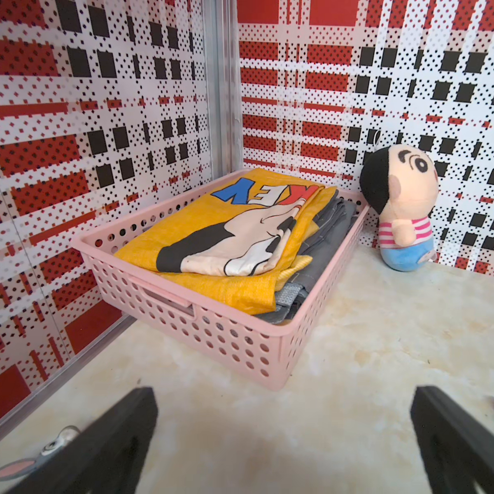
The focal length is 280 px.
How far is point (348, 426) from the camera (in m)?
0.229
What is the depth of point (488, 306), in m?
0.377
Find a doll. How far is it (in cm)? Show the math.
Location: (398, 173)
Edges: (388, 147), (423, 262)
Span in the image = √((423 − 388)² + (262 − 147)²) = 120 px
Actual span ≈ 15.8 cm
Depth = focal length × actual span ÷ span in the image = 280 × 15.8 ÷ 120 = 36.9 cm
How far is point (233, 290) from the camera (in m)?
0.249
